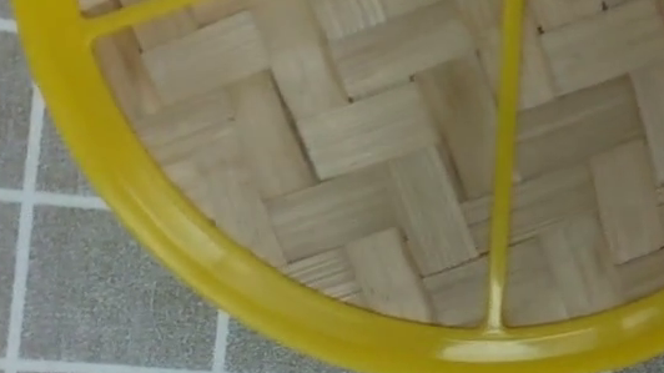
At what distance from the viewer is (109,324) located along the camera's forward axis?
27.0 centimetres

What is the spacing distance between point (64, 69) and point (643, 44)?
12.8 cm

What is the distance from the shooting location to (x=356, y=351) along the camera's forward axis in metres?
0.256

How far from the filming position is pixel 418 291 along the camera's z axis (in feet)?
0.833

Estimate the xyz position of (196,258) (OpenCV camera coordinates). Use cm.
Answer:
(-3.0, 1.6, 25.5)

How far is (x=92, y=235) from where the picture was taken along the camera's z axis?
27.0 centimetres

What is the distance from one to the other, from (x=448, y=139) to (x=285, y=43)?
0.135 ft

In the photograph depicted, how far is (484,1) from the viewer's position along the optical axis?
24.1 cm

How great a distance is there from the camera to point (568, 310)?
257 millimetres

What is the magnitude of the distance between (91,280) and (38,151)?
0.033m

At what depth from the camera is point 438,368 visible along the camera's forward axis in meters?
0.256

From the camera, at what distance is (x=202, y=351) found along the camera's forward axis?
0.271 m

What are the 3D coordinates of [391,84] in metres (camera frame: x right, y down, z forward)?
(0.013, -0.022, 0.244)

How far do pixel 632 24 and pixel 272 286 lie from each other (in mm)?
99

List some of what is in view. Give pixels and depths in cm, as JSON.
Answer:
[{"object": "woven lid", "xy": [486, 41], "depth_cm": 24.2}]
